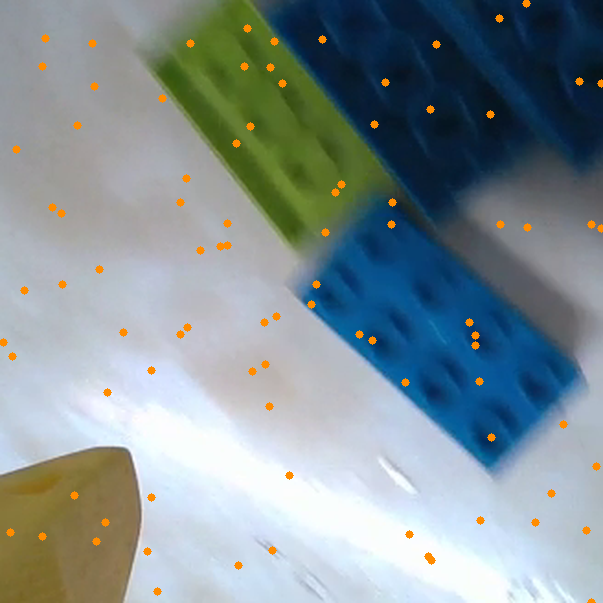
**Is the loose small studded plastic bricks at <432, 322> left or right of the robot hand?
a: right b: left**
a

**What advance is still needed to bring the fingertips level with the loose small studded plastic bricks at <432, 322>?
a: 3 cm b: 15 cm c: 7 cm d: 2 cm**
c

